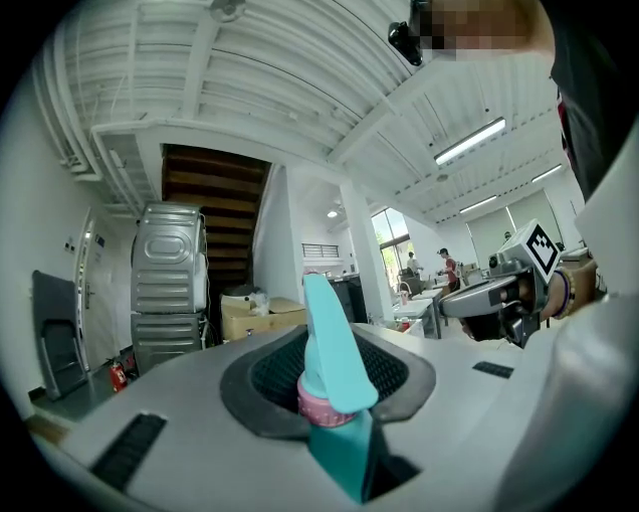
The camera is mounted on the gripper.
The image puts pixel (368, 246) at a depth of 1.74 m.
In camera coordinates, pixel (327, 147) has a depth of 1.73 m.
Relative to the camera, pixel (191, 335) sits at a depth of 0.79 m.
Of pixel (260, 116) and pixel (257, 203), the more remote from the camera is pixel (257, 203).
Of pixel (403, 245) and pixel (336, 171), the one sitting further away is pixel (403, 245).
